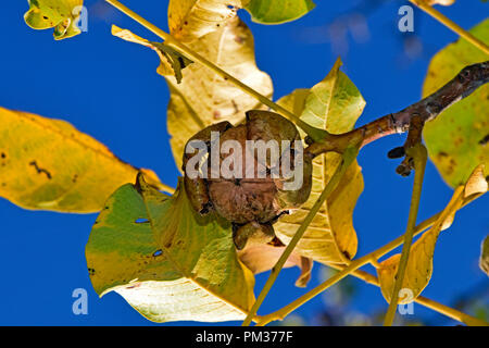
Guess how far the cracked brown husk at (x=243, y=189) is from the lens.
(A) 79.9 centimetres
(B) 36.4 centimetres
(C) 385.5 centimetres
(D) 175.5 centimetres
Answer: (B) 36.4 centimetres
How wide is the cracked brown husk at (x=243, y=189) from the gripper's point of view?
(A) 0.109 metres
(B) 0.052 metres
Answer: (B) 0.052 metres
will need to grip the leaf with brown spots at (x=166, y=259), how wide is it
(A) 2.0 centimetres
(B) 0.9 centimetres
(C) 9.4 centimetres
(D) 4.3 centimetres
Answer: (D) 4.3 centimetres
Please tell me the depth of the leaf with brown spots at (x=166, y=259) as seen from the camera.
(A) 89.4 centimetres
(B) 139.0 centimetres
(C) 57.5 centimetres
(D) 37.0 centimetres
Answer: (D) 37.0 centimetres
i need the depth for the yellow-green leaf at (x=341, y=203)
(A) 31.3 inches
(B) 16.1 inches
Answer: (B) 16.1 inches
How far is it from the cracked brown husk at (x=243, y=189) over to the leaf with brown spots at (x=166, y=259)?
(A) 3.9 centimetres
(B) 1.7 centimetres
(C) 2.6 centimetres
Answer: (A) 3.9 centimetres
